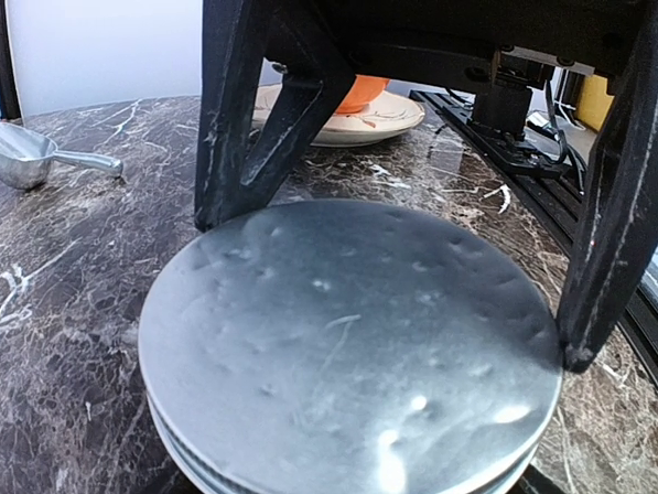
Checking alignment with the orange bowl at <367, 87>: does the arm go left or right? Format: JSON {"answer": "right"}
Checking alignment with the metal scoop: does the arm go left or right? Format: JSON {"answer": "left"}
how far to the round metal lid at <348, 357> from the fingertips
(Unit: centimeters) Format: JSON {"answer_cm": 5.2}
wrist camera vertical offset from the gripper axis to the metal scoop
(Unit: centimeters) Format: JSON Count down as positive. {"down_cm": -7.9}
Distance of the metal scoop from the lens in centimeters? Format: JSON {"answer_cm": 23.3}
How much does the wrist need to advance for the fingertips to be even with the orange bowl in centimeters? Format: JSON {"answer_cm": 32.1}
